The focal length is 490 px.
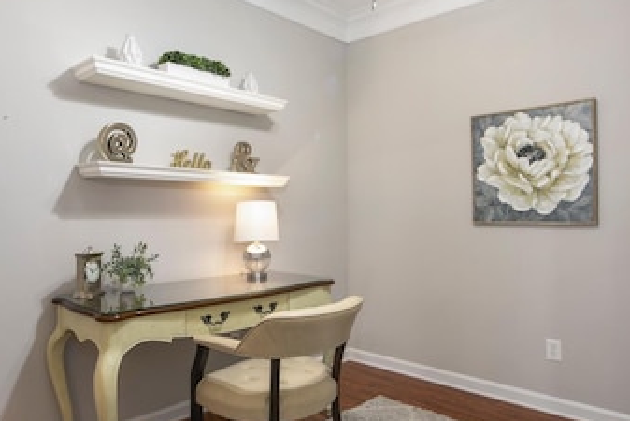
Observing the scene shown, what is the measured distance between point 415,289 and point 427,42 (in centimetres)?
170

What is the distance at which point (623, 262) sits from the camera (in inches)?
105

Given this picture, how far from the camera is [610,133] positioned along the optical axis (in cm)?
271

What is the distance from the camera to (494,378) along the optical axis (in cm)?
310

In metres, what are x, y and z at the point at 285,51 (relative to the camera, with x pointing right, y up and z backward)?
(-0.22, 1.09, -3.36)

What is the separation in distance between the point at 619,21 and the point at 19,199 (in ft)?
10.2

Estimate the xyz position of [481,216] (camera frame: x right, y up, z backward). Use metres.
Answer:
(1.03, -0.04, -3.13)

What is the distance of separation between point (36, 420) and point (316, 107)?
102 inches

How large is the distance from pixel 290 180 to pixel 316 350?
5.56ft

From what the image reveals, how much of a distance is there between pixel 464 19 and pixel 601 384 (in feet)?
7.55

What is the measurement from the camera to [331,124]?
147 inches

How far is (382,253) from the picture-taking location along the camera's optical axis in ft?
11.9

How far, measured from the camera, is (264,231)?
111 inches

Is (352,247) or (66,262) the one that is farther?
(352,247)

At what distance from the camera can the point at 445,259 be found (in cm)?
331

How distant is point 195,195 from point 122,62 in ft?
2.78

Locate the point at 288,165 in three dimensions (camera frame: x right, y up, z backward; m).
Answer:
(-0.19, 0.31, -3.41)

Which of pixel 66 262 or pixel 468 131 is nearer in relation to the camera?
pixel 66 262

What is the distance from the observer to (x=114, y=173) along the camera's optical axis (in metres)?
2.22

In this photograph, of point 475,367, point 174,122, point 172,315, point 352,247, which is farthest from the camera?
point 352,247

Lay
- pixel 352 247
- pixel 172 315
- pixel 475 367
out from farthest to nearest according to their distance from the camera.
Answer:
pixel 352 247
pixel 475 367
pixel 172 315

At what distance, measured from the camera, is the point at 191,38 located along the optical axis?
9.09 feet

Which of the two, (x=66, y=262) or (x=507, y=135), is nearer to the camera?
(x=66, y=262)
